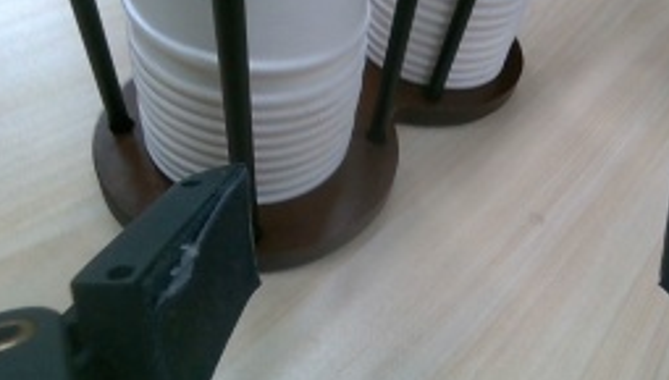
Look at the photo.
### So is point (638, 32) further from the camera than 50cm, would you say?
No.

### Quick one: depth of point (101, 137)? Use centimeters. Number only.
20.4

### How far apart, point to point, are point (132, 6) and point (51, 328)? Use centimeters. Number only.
11.3

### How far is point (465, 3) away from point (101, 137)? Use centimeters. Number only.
13.6

